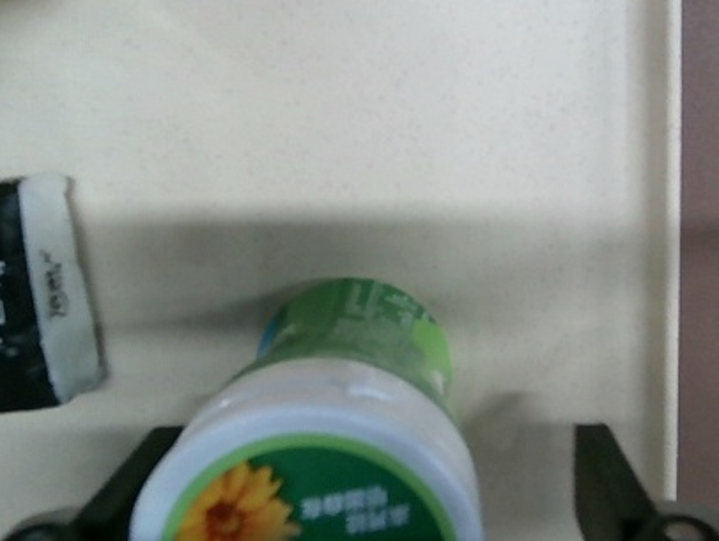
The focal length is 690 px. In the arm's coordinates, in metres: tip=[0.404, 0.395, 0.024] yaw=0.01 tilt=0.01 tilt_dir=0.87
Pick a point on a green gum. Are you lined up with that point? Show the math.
Green gum: pixel (323, 481)
Going straight down, the gripper lands at: (388, 434)
Offset right in the image ≈ -0.006 m
Offset up in the image ≈ 0.018 m (as if seen from straight overhead; perspective puts the point's pixel below the landing spot)
Image right, in the arm's axes = (cos(yaw), sin(yaw)) = (cos(0.01), sin(0.01)) = (1.000, 0.010)
Image up, in the arm's axes = (-sin(yaw), cos(yaw)) = (-0.010, 1.000)
Move = offset right · image right + offset up · image up = -0.006 · (1.000, 0.010) + 0.018 · (-0.010, 1.000) = (-0.006, 0.018) m
Target = tip + move = (0.404, 0.395) + (-0.006, 0.018) = (0.398, 0.413) m
Length of the move = √((-0.006)² + 0.018²) = 0.019 m
Lined up (within 0.02 m)? 0.019 < 0.02, so yes
